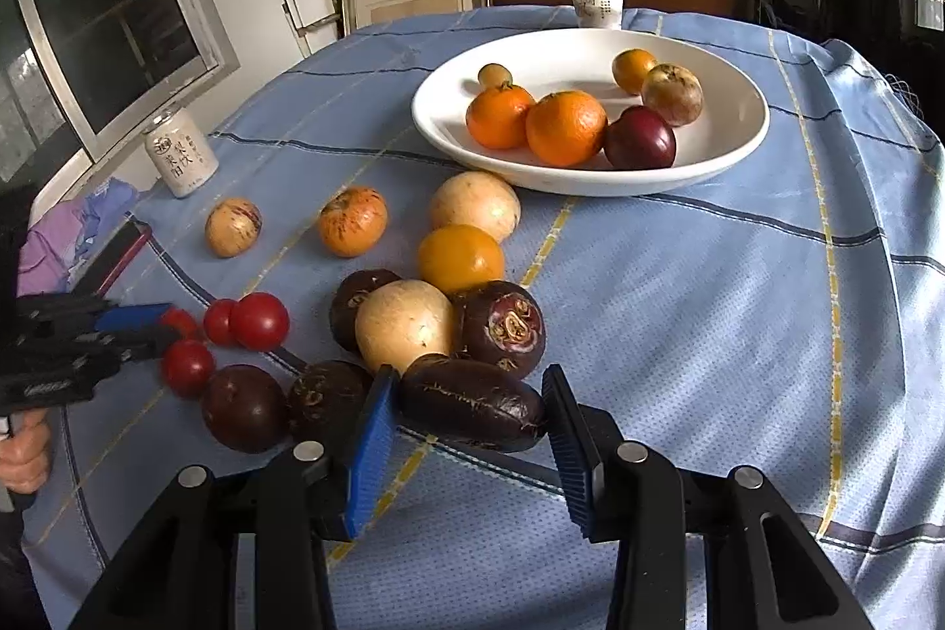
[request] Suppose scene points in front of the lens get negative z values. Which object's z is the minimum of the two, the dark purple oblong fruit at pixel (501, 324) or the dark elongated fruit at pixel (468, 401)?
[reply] the dark purple oblong fruit
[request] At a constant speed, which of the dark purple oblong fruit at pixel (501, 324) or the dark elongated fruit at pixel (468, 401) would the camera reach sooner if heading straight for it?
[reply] the dark elongated fruit
